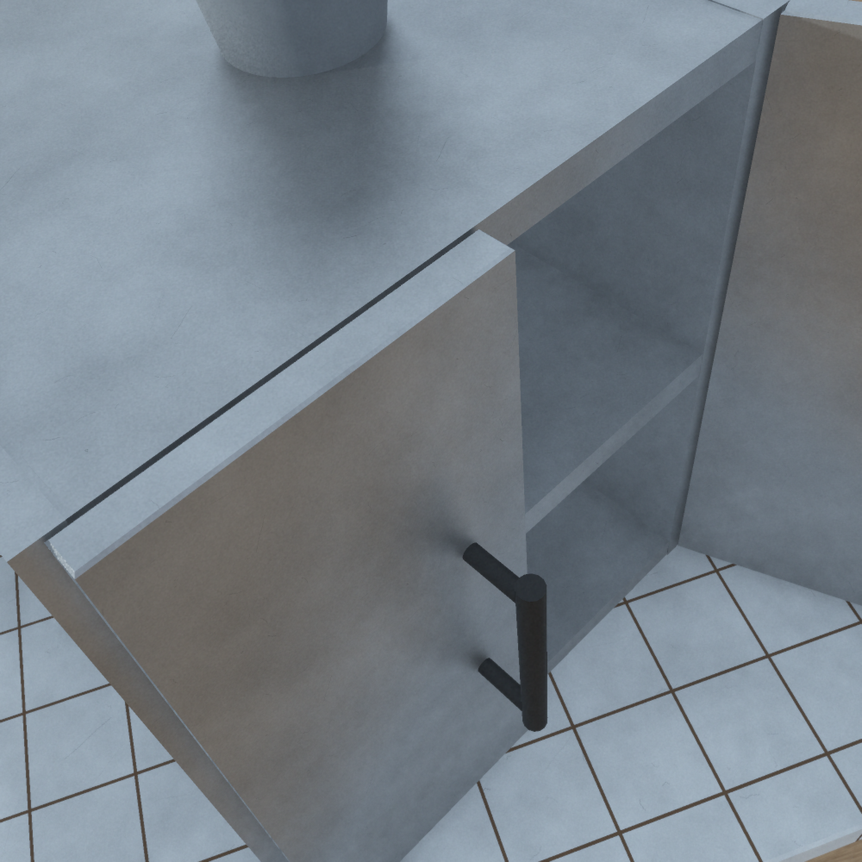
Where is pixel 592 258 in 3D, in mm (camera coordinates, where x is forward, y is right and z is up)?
(472, 79, 84)

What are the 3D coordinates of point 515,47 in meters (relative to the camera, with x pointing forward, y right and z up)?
(0.330, 0.029, 0.131)

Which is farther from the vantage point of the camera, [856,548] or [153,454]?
[856,548]

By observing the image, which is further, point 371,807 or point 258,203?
point 371,807

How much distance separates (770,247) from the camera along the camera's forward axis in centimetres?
40.1

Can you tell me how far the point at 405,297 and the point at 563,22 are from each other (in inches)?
5.61

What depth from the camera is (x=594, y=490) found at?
2.003ft

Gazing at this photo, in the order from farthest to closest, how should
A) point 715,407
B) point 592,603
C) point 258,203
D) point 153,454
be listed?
point 592,603 → point 715,407 → point 258,203 → point 153,454

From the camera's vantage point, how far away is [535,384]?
45.3cm

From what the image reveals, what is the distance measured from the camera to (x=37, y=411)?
245 millimetres

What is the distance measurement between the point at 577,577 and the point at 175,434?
14.89 inches

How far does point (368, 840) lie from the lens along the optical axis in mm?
443

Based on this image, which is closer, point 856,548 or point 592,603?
point 856,548

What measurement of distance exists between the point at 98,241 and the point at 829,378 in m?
0.321

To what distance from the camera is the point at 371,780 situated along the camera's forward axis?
406 millimetres

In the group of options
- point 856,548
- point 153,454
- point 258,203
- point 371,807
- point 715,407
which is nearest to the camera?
point 153,454

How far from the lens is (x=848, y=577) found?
0.543 meters

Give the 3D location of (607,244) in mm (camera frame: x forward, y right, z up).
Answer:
(457, 83, 88)

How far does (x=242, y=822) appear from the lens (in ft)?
1.228

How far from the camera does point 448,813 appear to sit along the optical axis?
511 mm

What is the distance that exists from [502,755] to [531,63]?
359mm

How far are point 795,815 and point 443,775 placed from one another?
0.183 metres

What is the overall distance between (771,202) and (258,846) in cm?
33.3
